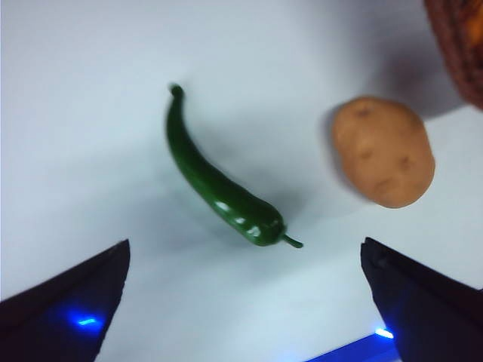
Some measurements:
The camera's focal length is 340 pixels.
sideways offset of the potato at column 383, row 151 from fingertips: right: 3.7 inches
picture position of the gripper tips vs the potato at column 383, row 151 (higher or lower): lower
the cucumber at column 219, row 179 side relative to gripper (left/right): left
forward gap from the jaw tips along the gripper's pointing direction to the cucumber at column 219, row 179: 4.8 inches
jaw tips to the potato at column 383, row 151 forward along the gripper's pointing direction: 4.6 inches
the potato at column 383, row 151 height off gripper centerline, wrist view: up: 0.3 inches
